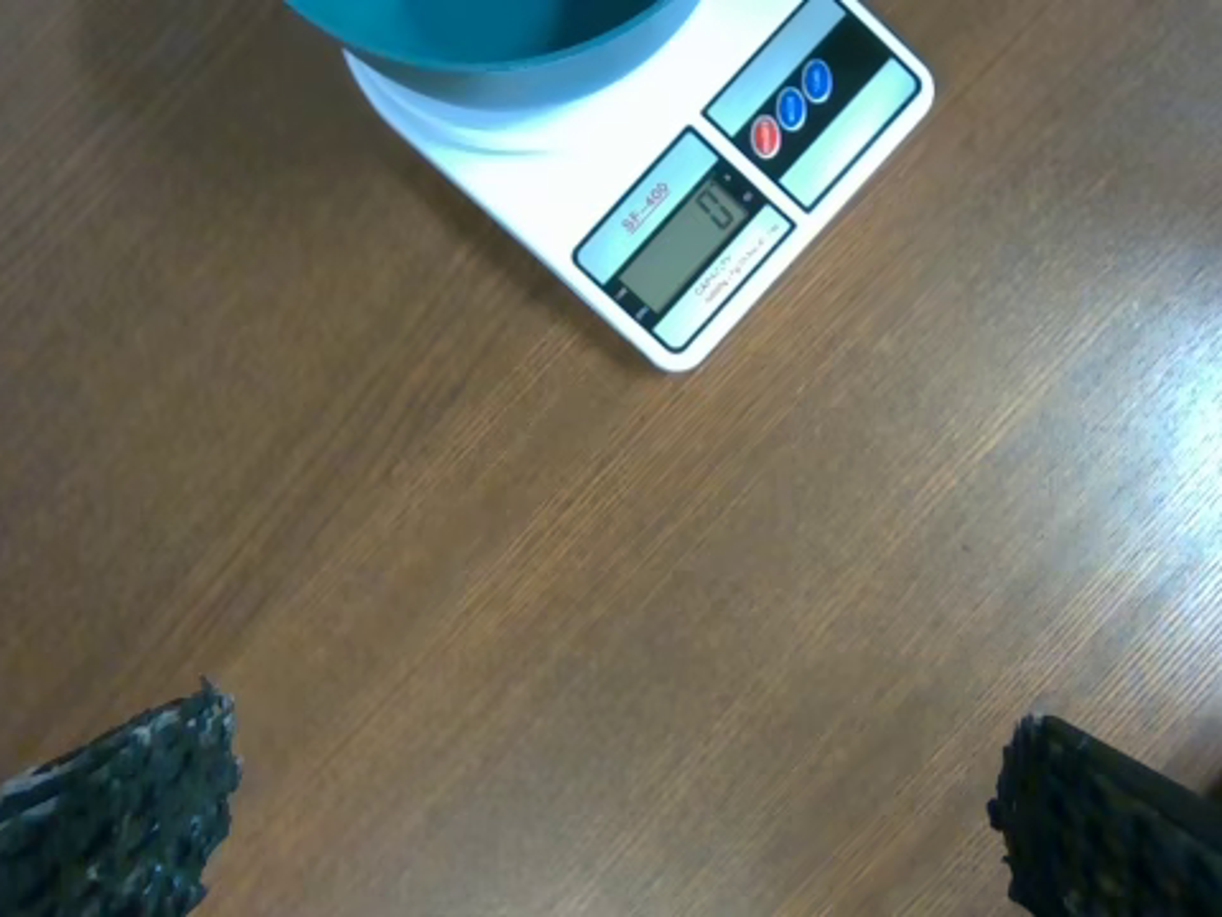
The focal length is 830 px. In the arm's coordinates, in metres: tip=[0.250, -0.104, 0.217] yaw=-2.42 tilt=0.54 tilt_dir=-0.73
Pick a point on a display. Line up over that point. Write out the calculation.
Display: at (711, 215)
Spot straight below the gripper: (668, 594)
Gap right in the picture ~ 0.016 m
Gap up in the picture ~ 0.143 m
Picture right, in the arm's axes = (cos(yaw), sin(yaw)) = (cos(-2.42), sin(-2.42)) = (-0.751, -0.661)
Picture up, in the arm's axes = (-sin(yaw), cos(yaw)) = (0.661, -0.751)
Move = gap right * picture right + gap up * picture up = 0.016 * (-0.751, -0.661) + 0.143 * (0.661, -0.751) = (0.083, -0.118) m
Target = tip + move = (0.250, -0.104) + (0.083, -0.118) = (0.333, -0.222) m
Length of the move = sqrt(0.083**2 + (-0.118)**2) = 0.144 m
Already lined up (within 0.02 m)? 0.144 >= 0.02, so no
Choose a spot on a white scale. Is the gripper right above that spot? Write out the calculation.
White scale: at (665, 182)
Spot straight below the gripper: (668, 594)
Gap right in the picture ~ 0.000 m
Gap up in the picture ~ 0.154 m
Picture right, in the arm's axes = (cos(yaw), sin(yaw)) = (cos(-2.42), sin(-2.42)) = (-0.751, -0.661)
Picture up, in the arm's axes = (-sin(yaw), cos(yaw)) = (0.661, -0.751)
Move = gap right * picture right + gap up * picture up = 0.000 * (-0.751, -0.661) + 0.154 * (0.661, -0.751) = (0.102, -0.116) m
Target = tip + move = (0.250, -0.104) + (0.102, -0.116) = (0.352, -0.220) m
Length of the move = sqrt(0.102**2 + (-0.116)**2) = 0.154 m
Lined up (within 0.02 m)? 0.154 >= 0.02, so no
